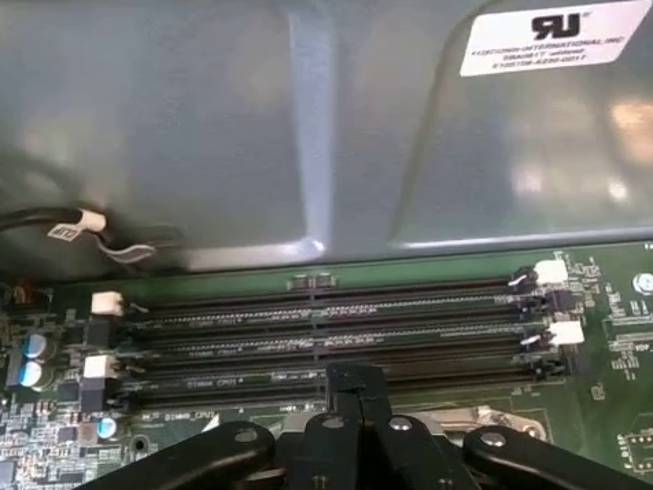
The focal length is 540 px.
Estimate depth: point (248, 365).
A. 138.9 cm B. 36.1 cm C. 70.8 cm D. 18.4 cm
D
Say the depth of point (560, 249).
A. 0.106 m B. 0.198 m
B
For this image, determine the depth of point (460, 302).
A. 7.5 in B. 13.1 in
A
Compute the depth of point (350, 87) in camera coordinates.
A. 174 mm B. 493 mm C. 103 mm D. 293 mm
C
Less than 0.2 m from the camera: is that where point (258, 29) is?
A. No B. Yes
B
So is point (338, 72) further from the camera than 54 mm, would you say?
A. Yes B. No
A
